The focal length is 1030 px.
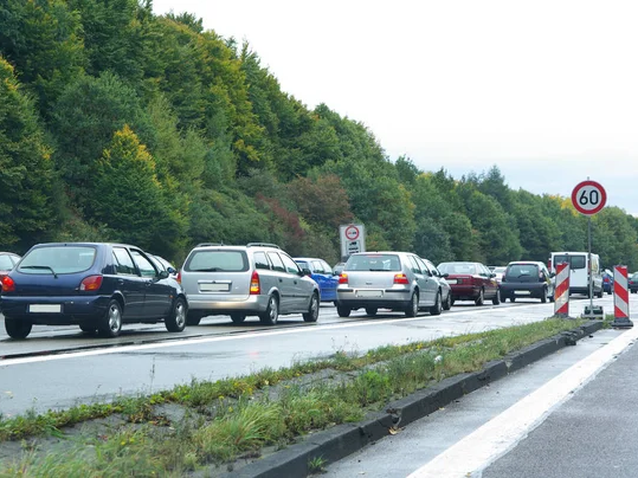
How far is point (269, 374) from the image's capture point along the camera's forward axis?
956cm

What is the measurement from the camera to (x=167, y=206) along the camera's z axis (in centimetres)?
6161

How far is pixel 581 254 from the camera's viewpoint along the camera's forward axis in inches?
1850

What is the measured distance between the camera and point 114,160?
59986mm

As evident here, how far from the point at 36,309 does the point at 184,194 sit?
52897 millimetres

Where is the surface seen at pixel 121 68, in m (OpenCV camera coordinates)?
(-13.63, -11.79, 71.15)

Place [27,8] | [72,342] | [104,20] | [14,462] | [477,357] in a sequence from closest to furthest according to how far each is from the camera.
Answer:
[14,462], [477,357], [72,342], [27,8], [104,20]

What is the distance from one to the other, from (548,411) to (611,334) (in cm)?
1093

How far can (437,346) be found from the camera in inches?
535

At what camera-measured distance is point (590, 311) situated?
72.9 feet

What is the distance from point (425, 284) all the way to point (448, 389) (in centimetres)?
1733

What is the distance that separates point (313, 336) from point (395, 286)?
7654mm

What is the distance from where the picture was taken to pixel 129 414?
7016mm

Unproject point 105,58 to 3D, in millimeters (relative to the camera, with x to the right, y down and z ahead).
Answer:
(-14467, -12257, 70081)

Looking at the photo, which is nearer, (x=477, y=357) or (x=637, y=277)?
(x=477, y=357)

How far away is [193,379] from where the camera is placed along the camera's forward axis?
868 centimetres

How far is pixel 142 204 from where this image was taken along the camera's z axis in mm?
60318

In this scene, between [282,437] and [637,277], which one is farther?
[637,277]

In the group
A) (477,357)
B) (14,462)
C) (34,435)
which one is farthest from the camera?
(477,357)

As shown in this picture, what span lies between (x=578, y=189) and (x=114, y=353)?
39.0 feet

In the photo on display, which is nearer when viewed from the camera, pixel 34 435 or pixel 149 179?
pixel 34 435

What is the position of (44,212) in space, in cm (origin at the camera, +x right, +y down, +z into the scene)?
(-1408, -137, 5290)

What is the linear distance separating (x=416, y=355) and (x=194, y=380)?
3.28m
